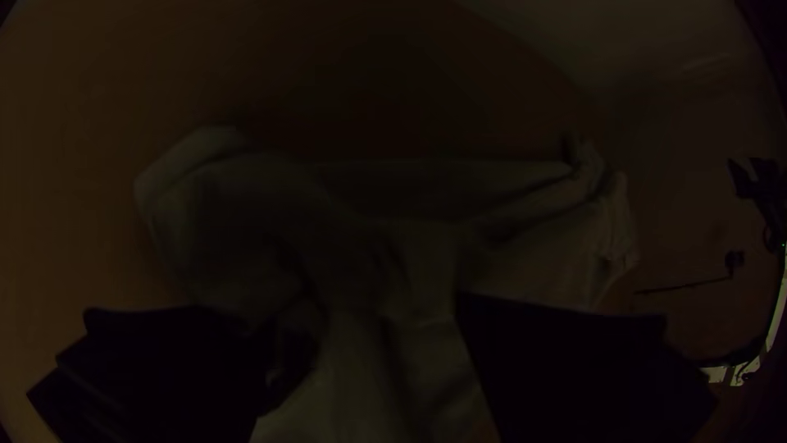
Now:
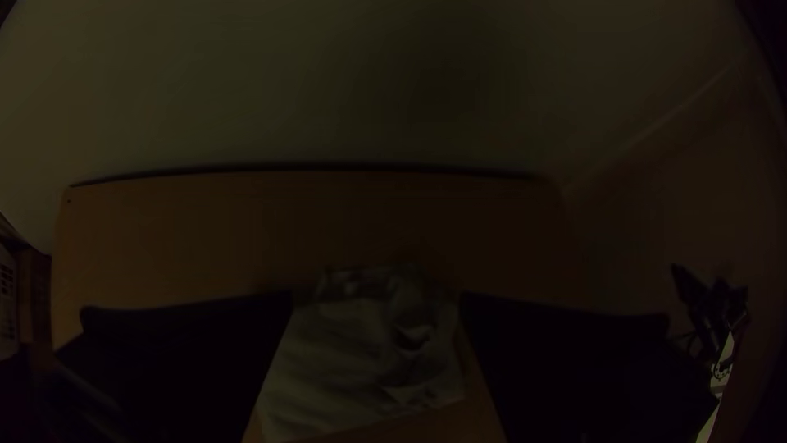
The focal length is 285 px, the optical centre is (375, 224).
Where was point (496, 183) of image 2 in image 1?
[558, 62]
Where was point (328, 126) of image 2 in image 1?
out of view
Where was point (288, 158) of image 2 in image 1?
out of view
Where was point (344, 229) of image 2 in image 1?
[424, 33]
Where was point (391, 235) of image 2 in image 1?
[489, 66]
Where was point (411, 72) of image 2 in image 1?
out of view
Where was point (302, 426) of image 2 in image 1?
out of view
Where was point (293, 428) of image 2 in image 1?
out of view
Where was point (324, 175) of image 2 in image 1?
out of view
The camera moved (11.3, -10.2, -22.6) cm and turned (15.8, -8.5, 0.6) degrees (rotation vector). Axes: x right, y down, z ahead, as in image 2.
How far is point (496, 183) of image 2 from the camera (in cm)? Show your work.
Match in image 1: (558, 62)
Lens distortion: too large to triangulate
Estimated depth ≈ 62.4 cm
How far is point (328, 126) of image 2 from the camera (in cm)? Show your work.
Match in image 1: out of view, so can't triangulate
Estimated depth ≈ 40.8 cm
